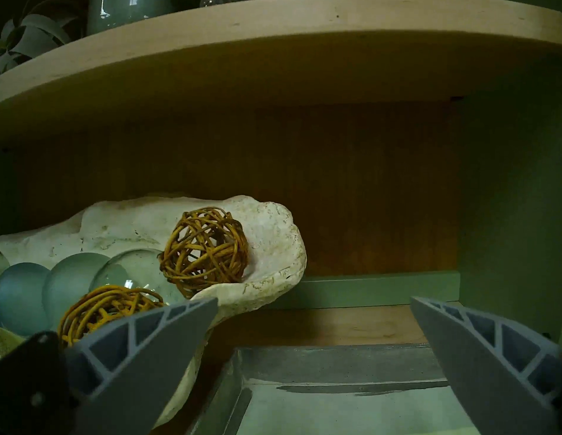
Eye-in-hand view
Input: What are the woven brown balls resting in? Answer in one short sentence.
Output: They are resting in a whitish, rough-edged bowl.
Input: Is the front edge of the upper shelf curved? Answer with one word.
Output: Yes
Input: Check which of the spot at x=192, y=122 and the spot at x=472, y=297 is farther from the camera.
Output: The spot at x=192, y=122.
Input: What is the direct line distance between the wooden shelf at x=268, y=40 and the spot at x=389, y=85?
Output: 0.200 m.
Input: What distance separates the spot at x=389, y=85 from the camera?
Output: 0.329 m.
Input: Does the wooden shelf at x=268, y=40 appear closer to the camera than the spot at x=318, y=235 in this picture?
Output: Yes.
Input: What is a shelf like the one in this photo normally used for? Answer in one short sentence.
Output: It is used for holding or displaying things.
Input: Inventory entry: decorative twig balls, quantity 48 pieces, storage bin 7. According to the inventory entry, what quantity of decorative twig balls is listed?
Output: 48 pieces
